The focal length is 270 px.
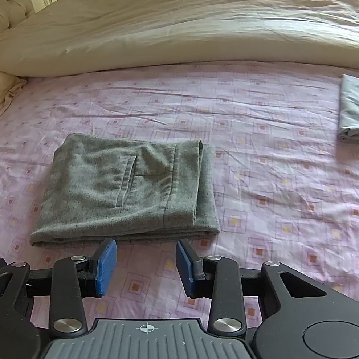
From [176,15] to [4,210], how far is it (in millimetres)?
875

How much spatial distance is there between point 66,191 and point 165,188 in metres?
0.171

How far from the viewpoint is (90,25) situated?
982 millimetres

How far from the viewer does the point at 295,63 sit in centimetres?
66.9

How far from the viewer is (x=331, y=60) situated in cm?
63.4

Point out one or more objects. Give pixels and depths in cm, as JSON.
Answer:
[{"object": "cream duvet", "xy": [186, 25], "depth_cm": 78.8}]

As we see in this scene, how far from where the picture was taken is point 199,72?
700mm

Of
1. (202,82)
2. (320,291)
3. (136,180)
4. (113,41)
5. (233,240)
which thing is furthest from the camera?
(113,41)

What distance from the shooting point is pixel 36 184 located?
52.2cm

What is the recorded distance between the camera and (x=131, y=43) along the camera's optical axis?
760mm

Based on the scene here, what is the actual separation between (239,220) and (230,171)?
98 mm

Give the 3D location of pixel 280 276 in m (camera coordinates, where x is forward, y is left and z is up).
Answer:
(0.084, -0.036, -0.033)

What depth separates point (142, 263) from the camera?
15.16 inches

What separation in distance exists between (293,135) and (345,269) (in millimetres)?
278

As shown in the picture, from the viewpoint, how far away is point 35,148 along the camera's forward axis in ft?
1.983

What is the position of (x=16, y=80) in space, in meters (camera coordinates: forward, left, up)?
(0.882, 0.636, 0.405)

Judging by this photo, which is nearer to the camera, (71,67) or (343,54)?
(343,54)

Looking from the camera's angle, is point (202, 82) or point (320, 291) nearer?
point (320, 291)
